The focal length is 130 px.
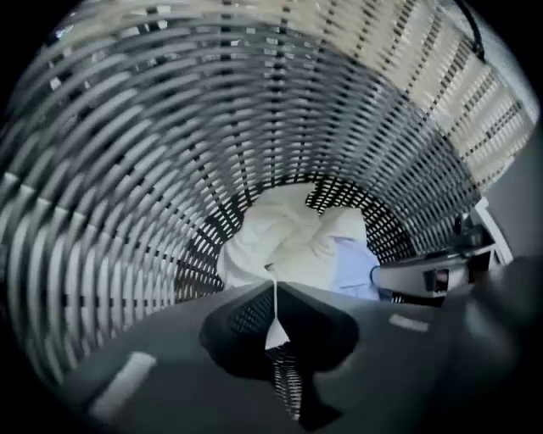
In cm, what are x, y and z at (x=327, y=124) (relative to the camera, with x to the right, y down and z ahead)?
(6.1, -10.8, 11.7)

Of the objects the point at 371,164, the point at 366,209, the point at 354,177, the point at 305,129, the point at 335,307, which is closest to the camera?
the point at 335,307

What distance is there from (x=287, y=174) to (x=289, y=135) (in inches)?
2.00

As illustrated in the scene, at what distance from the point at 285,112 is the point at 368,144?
118 mm

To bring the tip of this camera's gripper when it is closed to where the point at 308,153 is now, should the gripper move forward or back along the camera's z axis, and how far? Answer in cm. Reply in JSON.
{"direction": "forward", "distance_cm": 3.7}

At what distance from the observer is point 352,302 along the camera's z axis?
6.1 cm

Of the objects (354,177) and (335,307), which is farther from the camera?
(354,177)

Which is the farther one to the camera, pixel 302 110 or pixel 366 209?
pixel 366 209

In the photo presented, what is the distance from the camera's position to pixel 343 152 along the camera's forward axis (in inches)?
5.81

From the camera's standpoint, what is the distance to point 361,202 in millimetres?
197

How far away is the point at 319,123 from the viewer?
0.378 feet

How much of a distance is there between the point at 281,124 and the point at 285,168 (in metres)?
0.06

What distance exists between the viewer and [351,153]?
147mm

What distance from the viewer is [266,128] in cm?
10.3

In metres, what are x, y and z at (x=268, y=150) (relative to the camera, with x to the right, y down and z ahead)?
(-0.005, -0.074, 0.125)

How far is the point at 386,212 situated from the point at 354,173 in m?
0.09

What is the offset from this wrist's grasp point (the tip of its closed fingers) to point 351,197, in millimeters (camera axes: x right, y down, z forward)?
(128, -93, 90)

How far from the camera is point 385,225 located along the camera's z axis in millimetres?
187

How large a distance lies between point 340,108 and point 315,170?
0.285 ft

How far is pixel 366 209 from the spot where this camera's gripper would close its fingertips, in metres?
0.20

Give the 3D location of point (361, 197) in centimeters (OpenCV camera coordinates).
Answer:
(15.0, -3.9, 19.2)

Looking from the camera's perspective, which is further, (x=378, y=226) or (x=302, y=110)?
(x=378, y=226)

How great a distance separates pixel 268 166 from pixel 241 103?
0.08 meters

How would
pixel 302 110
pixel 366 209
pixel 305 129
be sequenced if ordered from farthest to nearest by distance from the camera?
pixel 366 209
pixel 305 129
pixel 302 110

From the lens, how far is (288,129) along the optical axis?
0.373 feet

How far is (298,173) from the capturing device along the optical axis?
0.17m
